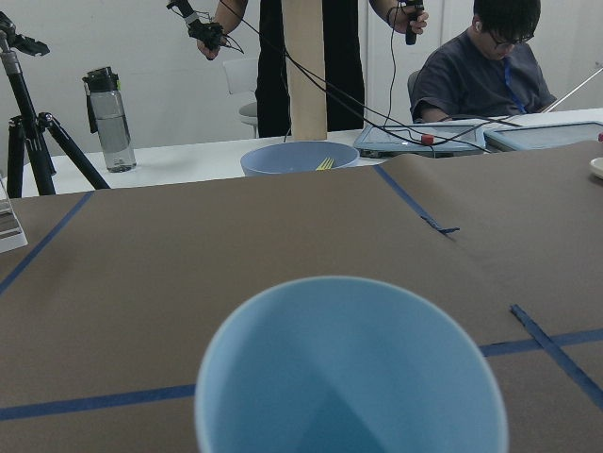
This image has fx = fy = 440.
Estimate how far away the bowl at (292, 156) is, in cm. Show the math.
Real span: about 19.7 cm
Opposite edges: (240, 161), (357, 151)
Span in the image = sqrt((357 - 240)^2 + (161 - 151)^2) = 117 px
Distance = focal length * real span / span in the image = 440 * 19.7 / 117 = 74.1 cm
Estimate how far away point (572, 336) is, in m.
0.28
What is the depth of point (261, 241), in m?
0.43
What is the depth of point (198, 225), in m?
0.48
